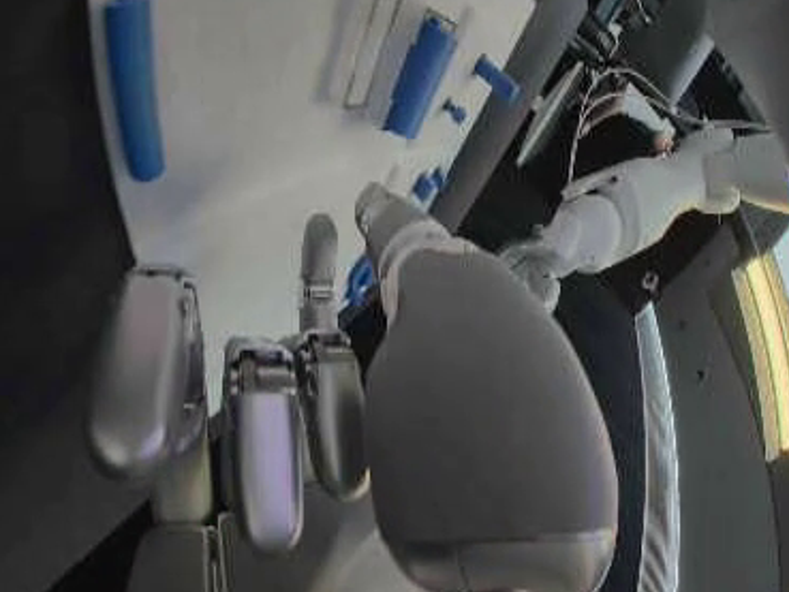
Q1. Estimate the actual length of the blue cylinder seen at (424, 69).
A1. 6.0 cm

Q2. Could you estimate how far the blue cylinder seen at (424, 69) is from the camera?
A2. 13.8 cm

